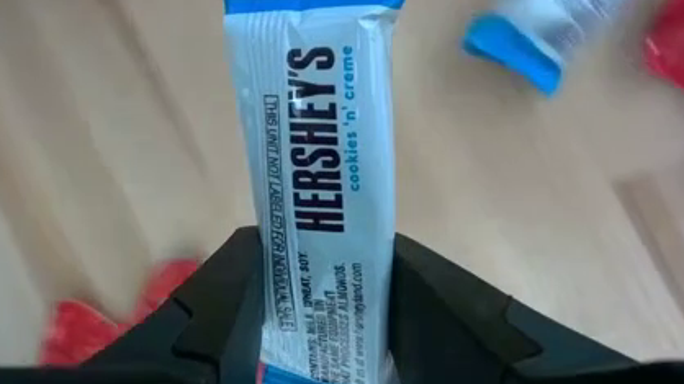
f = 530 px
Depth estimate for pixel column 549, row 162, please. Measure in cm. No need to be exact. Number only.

18

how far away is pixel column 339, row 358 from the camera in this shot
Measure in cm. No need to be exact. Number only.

10

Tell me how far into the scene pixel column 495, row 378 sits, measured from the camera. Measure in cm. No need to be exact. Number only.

6

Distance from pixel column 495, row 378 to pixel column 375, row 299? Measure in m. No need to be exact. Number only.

0.03

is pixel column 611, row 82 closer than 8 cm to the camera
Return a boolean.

false

